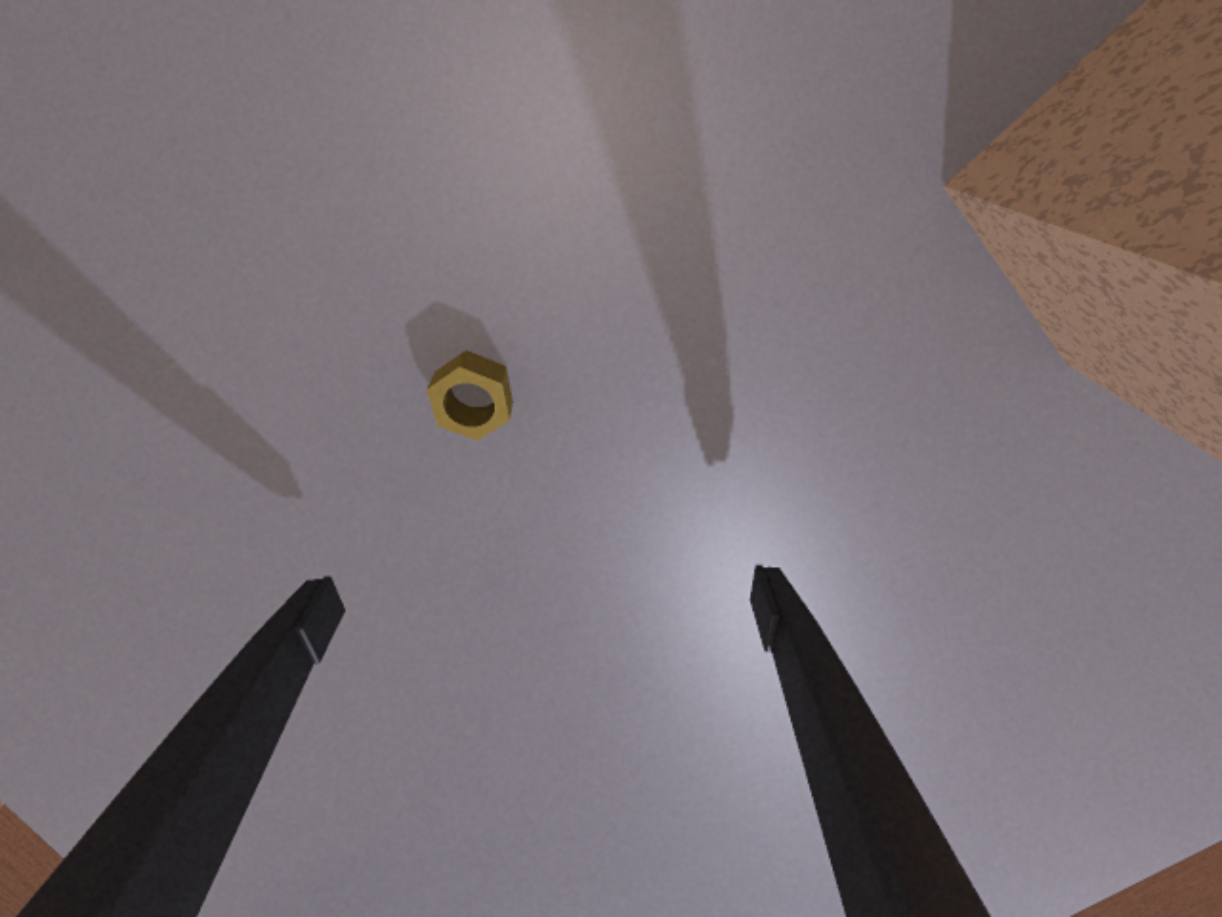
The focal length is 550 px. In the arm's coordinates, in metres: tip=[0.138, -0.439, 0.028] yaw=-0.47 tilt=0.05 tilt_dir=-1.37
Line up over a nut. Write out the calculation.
Nut: at (464, 413)
Going straight down, the gripper lands at: (548, 532)
Error right in the image: about -0.015 m
Error up in the image: about 0.042 m
Image right, in the arm's axes = (cos(yaw), sin(yaw)) = (cos(-0.47), sin(-0.47)) = (0.892, -0.453)
Image up, in the arm's axes = (-sin(yaw), cos(yaw)) = (0.453, 0.892)
Move = error right * image right + error up * image up = -0.015 * (0.892, -0.453) + 0.042 * (0.453, 0.892) = (0.006, 0.044) m
Goal = tip + move = (0.138, -0.439) + (0.006, 0.044) = (0.144, -0.395) m
Length of the move = sqrt(0.006^2 + 0.044^2) = 0.044 m
Lined up to begin with (within 0.02 m)? 0.044 >= 0.02, so no
